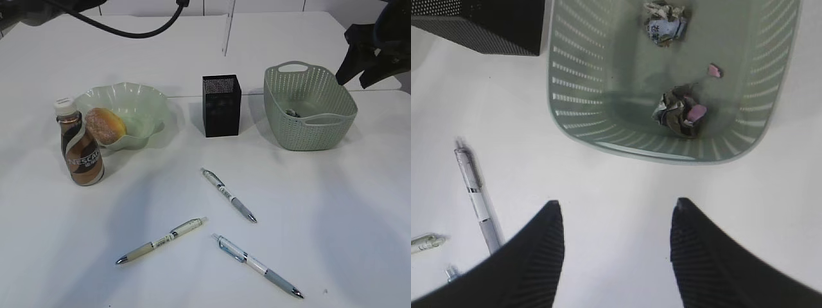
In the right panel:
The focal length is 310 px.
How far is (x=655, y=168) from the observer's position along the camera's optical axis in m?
0.295

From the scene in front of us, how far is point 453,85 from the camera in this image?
359 mm

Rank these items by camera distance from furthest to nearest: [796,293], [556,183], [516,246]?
1. [556,183]
2. [516,246]
3. [796,293]

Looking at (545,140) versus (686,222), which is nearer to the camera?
(686,222)

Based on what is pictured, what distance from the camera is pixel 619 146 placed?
0.216 m

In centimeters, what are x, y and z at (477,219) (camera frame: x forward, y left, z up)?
(34.9, 15.3, -8.5)

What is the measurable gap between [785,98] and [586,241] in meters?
0.224

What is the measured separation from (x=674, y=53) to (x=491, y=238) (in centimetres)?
26.6

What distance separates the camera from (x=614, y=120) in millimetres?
299

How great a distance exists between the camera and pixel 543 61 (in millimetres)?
328

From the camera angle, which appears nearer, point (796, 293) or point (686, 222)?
point (796, 293)

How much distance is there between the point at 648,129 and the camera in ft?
0.959

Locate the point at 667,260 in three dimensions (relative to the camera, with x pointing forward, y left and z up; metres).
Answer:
(0.292, -0.047, -0.109)

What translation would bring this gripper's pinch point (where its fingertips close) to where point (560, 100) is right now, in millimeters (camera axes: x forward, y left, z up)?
(114, 41, 56)

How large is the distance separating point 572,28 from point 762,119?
6.08 inches

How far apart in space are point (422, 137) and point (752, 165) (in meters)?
0.358

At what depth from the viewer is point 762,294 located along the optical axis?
0.205 feet

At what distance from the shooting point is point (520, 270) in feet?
0.242

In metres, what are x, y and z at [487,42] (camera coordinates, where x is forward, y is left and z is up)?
(0.292, 0.119, 0.092)

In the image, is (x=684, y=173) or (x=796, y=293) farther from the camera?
(x=684, y=173)

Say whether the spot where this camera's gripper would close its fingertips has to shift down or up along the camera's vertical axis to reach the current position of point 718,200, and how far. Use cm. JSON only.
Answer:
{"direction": "down", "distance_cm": 2.6}

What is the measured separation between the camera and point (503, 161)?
0.341 m

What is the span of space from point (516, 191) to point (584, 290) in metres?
0.123

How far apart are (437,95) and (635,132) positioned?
240 millimetres

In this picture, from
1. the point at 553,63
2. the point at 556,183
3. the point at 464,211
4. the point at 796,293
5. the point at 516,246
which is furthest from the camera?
the point at 464,211

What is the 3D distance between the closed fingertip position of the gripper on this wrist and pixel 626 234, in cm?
19.3

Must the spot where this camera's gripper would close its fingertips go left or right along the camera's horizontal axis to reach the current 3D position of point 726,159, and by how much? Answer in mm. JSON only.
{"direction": "right", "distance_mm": 68}
